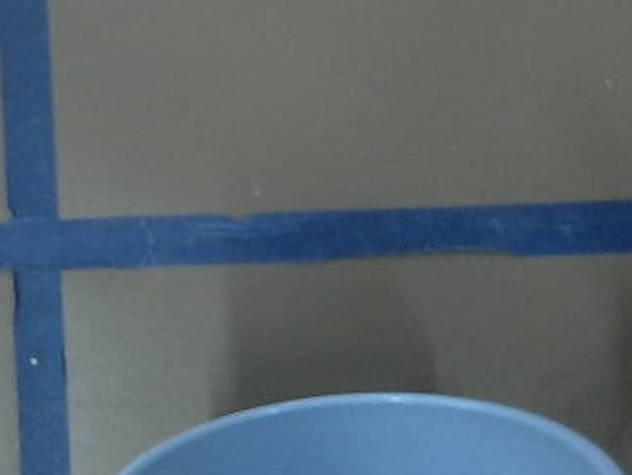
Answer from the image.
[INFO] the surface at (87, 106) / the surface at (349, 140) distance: 5.0 centimeters.
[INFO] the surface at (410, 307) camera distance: 16.8 centimeters.
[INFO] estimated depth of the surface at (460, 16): 16.4 centimeters.
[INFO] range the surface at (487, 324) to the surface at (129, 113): 7.8 centimeters.
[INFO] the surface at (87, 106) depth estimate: 16.7 centimeters.
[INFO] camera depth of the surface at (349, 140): 16.6 centimeters.
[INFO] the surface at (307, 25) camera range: 16.5 centimeters.
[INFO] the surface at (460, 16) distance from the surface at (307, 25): 2.8 centimeters.
